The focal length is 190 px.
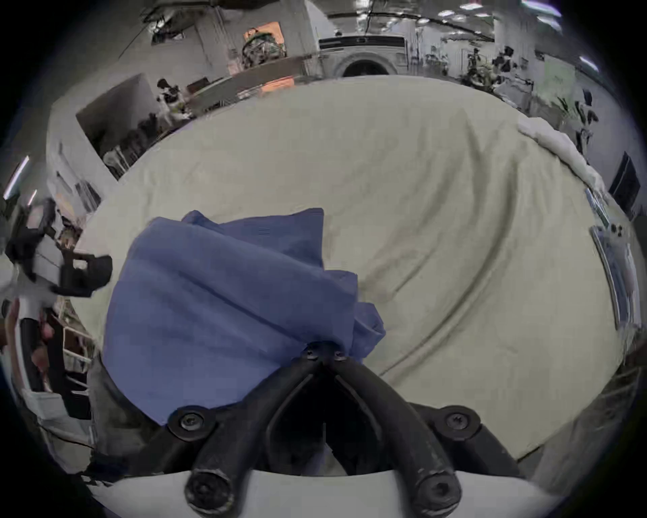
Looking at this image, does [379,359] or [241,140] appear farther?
[241,140]

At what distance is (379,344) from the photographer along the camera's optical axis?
111mm

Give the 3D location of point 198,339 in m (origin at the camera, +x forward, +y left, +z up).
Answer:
(0.162, 0.130, -0.083)

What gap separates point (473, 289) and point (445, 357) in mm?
50

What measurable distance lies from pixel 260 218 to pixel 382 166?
0.135 metres

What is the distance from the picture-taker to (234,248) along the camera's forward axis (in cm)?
17.7

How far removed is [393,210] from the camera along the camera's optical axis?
0.149 m

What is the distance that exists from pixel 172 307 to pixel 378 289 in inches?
8.68

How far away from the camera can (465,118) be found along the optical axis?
0.749ft

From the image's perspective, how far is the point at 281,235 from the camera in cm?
16.9

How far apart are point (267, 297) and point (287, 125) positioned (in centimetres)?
30.1

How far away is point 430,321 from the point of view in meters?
0.106

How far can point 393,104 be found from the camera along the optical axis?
0.284 meters

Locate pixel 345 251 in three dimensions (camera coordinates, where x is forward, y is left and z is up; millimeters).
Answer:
(138, -16, 6)

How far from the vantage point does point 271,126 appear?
306 millimetres

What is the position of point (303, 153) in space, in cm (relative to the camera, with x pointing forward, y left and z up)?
(22.0, 2.5, 13.4)

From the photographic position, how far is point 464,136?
194mm

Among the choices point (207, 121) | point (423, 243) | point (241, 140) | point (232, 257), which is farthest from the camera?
point (207, 121)

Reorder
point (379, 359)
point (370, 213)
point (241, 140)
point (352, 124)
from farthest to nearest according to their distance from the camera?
point (241, 140)
point (352, 124)
point (370, 213)
point (379, 359)

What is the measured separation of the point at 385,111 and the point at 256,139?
236mm

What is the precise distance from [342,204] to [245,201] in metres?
0.108

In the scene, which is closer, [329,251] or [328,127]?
[329,251]

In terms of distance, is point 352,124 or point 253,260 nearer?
point 253,260
